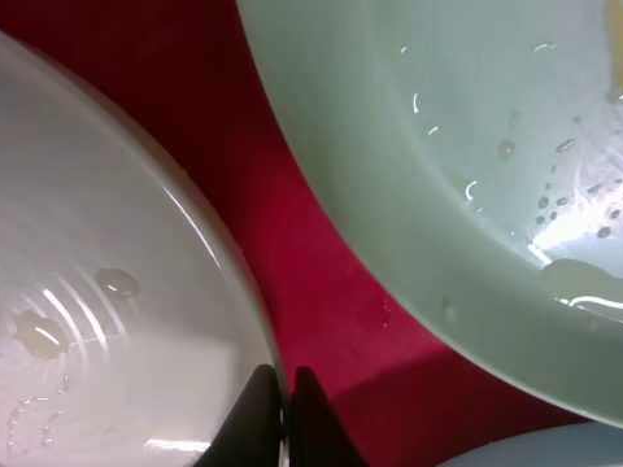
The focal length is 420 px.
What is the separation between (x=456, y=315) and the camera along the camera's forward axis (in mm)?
77

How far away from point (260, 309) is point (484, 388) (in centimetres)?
5.9

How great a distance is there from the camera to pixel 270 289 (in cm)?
10.1

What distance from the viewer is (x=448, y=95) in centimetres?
7.1

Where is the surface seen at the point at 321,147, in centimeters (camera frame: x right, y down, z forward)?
(0.1, -1.3, 6.6)

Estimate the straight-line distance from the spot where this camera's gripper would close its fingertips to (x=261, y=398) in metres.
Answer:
0.021

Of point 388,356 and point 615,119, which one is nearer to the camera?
point 615,119

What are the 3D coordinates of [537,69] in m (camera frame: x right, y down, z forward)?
(0.035, -0.026, 0.068)

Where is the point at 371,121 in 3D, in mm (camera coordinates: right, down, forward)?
(10, -18, 69)

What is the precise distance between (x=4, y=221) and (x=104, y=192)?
1.19 inches

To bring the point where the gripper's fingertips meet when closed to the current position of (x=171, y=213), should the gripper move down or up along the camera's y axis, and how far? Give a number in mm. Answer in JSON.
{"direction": "up", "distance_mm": 39}

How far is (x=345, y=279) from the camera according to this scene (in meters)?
0.097

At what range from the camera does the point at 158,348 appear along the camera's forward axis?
0.111 metres

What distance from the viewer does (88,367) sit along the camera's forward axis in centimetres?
11.8

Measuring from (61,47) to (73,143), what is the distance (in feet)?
0.062

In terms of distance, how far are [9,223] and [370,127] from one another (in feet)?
0.292

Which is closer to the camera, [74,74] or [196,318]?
[74,74]

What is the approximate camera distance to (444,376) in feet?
0.350

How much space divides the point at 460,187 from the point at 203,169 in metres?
0.051

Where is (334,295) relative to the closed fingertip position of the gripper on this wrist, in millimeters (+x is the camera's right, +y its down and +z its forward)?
(12, -20, 5)

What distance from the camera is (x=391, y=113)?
71 mm

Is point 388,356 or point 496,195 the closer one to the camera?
point 496,195

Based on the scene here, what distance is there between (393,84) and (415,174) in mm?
16

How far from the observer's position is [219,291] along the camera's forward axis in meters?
0.099

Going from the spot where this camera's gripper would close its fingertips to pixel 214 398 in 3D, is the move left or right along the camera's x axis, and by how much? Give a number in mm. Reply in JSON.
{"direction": "left", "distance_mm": 21}
